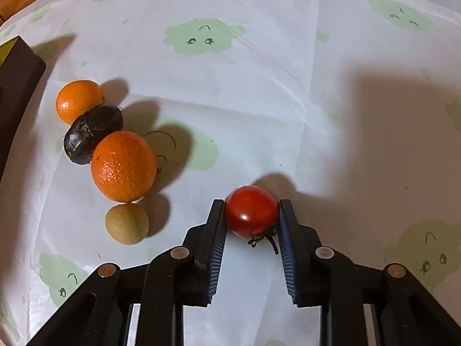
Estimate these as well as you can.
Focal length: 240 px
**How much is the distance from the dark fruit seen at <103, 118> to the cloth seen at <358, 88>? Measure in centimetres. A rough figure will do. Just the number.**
16

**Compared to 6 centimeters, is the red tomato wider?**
nope

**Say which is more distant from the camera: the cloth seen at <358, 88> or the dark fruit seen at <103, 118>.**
cloth

